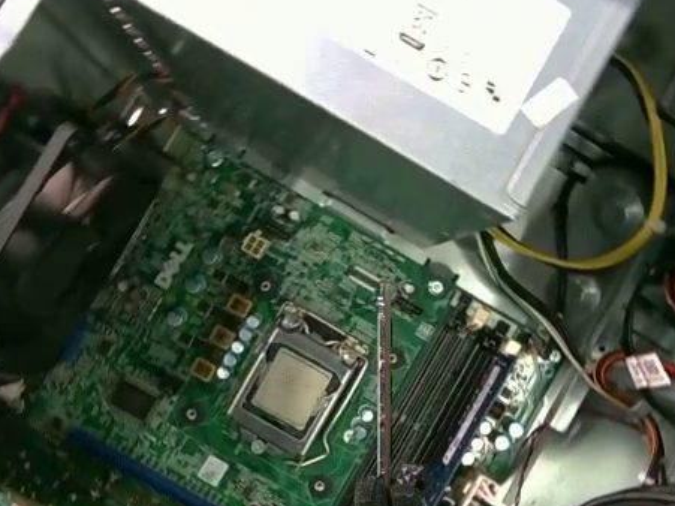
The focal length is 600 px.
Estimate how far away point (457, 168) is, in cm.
16.8
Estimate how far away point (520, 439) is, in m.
0.317
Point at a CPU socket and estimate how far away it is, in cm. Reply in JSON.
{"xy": [309, 367], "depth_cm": 30.0}
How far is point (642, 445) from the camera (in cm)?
33.2
